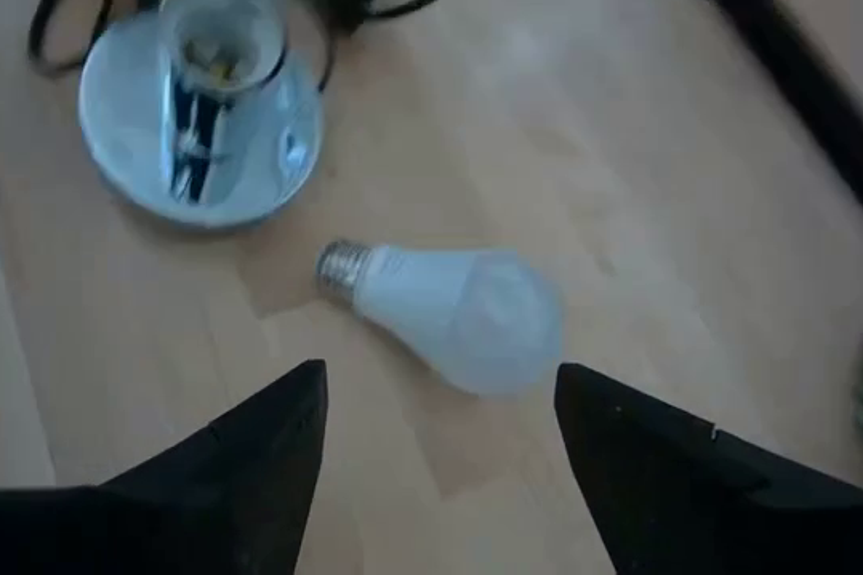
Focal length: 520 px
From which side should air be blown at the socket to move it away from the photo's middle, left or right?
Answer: Right
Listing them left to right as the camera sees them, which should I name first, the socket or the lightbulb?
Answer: The socket
